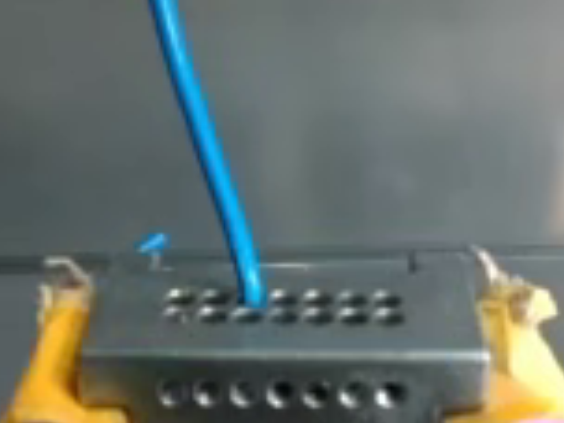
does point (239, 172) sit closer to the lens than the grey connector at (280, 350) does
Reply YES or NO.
NO

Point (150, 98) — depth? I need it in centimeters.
24.9 centimeters

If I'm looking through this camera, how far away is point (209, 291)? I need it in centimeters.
12.6 centimeters

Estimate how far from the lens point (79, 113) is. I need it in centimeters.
25.4 centimeters

